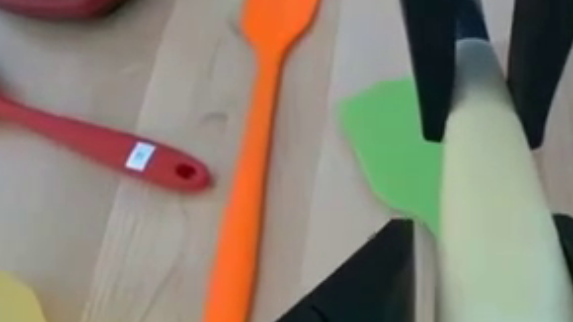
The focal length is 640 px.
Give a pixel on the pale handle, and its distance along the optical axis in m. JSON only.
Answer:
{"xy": [504, 309], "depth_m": 0.074}

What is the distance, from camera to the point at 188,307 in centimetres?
27.1

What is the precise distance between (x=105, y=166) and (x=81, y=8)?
0.284 feet

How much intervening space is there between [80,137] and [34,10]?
0.086 meters

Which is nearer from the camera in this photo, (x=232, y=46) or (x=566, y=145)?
(x=566, y=145)

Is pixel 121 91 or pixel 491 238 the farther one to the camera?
pixel 121 91

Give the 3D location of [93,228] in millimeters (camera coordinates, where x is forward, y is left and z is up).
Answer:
(305, 82, -29)

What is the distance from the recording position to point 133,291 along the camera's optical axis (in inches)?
11.18

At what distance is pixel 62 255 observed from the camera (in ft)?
1.001

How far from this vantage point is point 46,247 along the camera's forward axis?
310 millimetres

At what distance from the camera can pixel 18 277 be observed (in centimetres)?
30.9

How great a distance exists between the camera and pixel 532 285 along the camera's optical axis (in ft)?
0.250

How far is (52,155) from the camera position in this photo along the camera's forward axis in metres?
0.332

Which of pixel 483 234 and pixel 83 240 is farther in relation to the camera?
pixel 83 240

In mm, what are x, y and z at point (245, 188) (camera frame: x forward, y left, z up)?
(278, 15, -11)

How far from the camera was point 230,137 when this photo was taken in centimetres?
29.8

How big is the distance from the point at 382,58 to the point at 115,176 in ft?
0.437

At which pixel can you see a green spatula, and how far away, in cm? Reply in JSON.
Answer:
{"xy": [392, 151], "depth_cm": 26.2}

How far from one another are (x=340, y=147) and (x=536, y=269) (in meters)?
0.197
